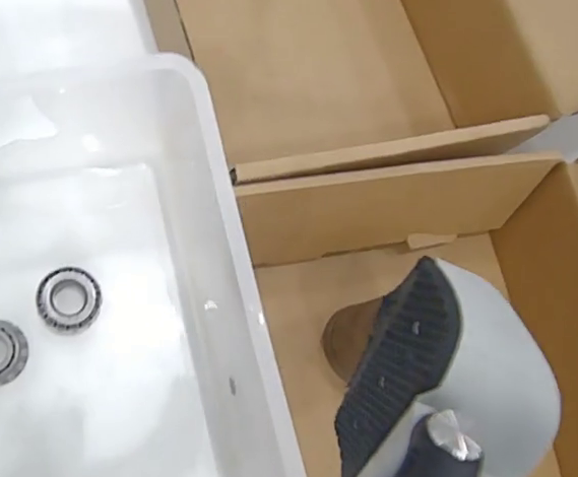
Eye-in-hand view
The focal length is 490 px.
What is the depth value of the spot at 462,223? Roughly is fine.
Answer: 345 mm.
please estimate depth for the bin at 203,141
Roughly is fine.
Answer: 226 mm.
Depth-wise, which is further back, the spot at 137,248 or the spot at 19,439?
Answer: The spot at 137,248.
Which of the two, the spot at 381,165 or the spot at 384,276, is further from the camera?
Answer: The spot at 384,276.
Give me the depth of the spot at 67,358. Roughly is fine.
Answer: 261 mm.
